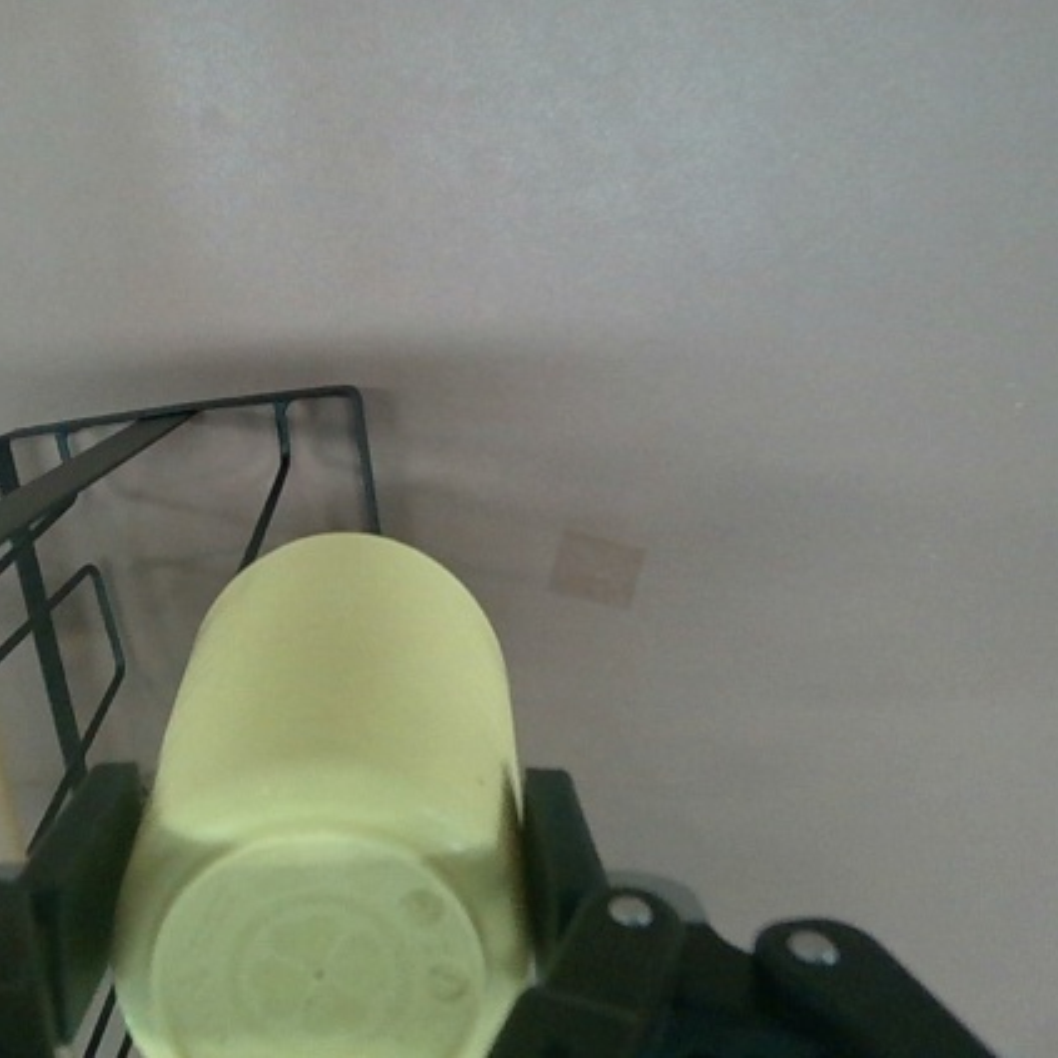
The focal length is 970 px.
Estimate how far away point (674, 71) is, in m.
0.305
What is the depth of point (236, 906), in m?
0.127
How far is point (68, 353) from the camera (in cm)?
33.8
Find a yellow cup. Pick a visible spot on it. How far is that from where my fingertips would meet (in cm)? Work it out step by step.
Where the fingertips would meet: at (337, 814), depth ~ 16.4 cm
Yellow cup: at (321, 906), depth ~ 12.7 cm
Forward = object depth - fingertip depth = 12.7 - 16.4 = -3.7 cm
Right of the fingertips ~ 0.0 cm
Down from the fingertips ~ -0.1 cm
Straight-line distance = sqrt(forward**2 + right**2 + down**2) = sqrt((-3.7)**2 + 0.0**2 + (-0.1)**2) = 3.7 cm
